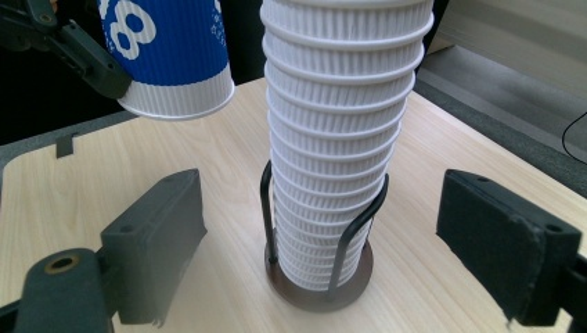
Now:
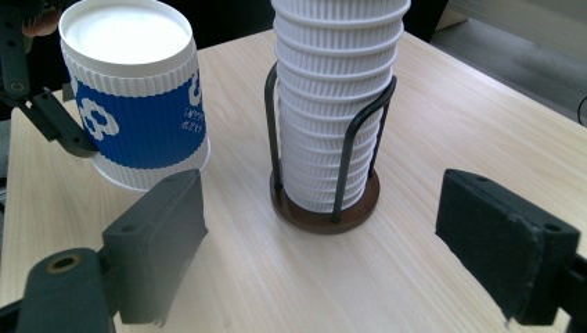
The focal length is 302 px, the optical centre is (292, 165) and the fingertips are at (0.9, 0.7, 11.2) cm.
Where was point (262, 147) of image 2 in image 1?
[256, 212]
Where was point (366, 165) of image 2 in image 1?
[361, 241]
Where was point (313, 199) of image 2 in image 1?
[308, 275]
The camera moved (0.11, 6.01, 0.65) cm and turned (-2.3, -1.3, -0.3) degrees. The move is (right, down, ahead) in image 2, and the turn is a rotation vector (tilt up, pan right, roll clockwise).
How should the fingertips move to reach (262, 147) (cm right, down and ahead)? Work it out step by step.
Match in image 1: (256, 212)
Lens distortion: small
With the camera's turn undone = (256, 212) rotated by (2.3, 1.3, 0.3) degrees = (263, 199)
Shift in y = 199 - 147 = 52 px
Pixels from centre = 199 - 165 = 34 px
Depth = (focal length · move down - pixels from centre · move ahead) / shift = (302 · 6.01 - 34 · 0.65) / 52 = (1815.02 - 22.1) / 52 = 1792.92 / 52 = 34.5 cm
Right of the camera = (x - centre x) · depth / focal length = (262 - 292) · 34.5 / 302 = -3.4 cm
Down from the camera = (y - centre y) · depth / focal length = (147 - 165) · 34.5 / 302 = -2.1 cm
From the fingertips = (right, down, depth) - fingertips = (-3.4, -2.1, 34.5) - (0.9, 0.7, 11.2) = (-4.3, -2.8, 23.3) cm
Between the fingers? no
